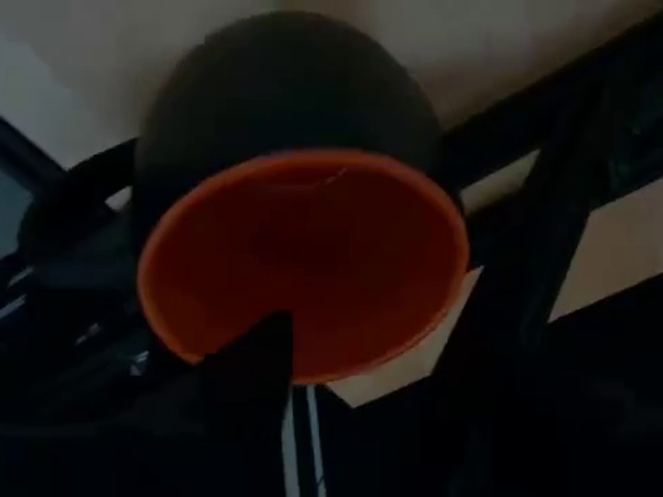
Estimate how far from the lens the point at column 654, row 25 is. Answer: Roughly 188 mm from the viewpoint.
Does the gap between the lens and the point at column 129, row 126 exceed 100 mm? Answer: yes
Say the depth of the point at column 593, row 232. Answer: 279 mm.
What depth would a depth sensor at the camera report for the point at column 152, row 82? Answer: I'd estimate 182 mm.
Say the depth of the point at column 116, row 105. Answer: I'd estimate 186 mm.
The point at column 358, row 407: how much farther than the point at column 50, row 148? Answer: By about 167 mm.
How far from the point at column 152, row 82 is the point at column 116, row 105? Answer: About 19 mm, straight-line.
